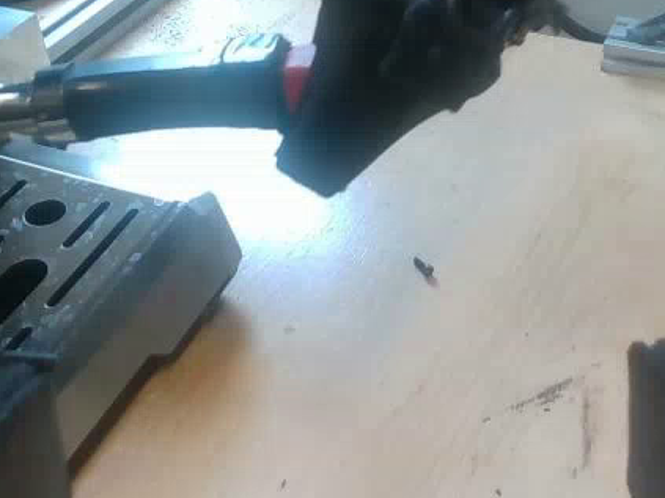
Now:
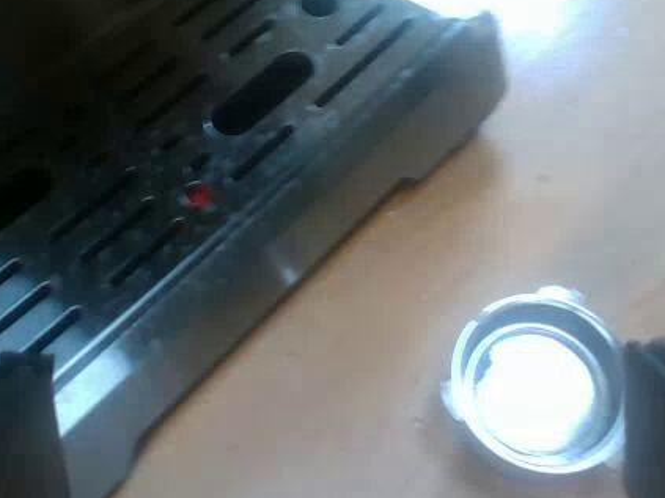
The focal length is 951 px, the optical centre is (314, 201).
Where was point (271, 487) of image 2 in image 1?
out of view
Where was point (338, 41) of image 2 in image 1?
[68, 242]
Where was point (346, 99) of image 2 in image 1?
[80, 292]
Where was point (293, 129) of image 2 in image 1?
[30, 330]
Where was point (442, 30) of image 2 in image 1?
[166, 213]
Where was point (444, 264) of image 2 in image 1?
[208, 430]
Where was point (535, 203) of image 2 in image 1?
[286, 353]
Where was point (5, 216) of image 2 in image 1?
out of view
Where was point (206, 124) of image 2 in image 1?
out of view
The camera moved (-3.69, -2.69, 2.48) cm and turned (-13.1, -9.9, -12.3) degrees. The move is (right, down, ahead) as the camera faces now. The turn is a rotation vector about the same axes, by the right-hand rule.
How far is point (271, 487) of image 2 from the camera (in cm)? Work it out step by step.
In image 1: out of view, so can't triangulate
Depth by eye ~ 33.8 cm
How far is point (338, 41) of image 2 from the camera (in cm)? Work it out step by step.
In image 1: (68, 242)
Lens distortion: small
Corrected for the turn = (68, 242) rotated by (13.1, 9.9, 12.3) degrees = (254, -10)
Disparity in x = 254 - 338 = -84 px
Pixels from centre = 254 - 314 = -60 px
Depth = (focal length * move right - pixels from centre * move ahead) / disparity = (951 * (-3.69) - (-60) * 2.48) / (-84) = (-3509.19 - (-148.8)) / (-84) = -3360.39 / (-84) = 40.0 cm
